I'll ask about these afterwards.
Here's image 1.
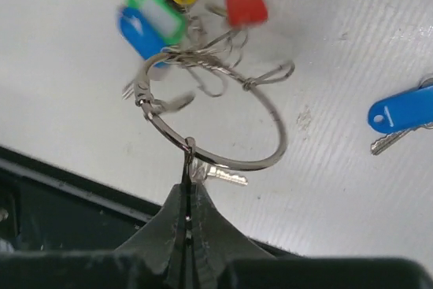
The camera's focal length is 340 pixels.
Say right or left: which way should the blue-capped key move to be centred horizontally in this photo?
right
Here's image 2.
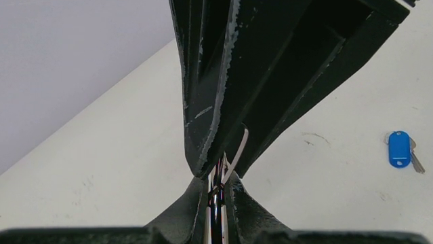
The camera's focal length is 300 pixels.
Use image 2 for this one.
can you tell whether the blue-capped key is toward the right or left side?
right
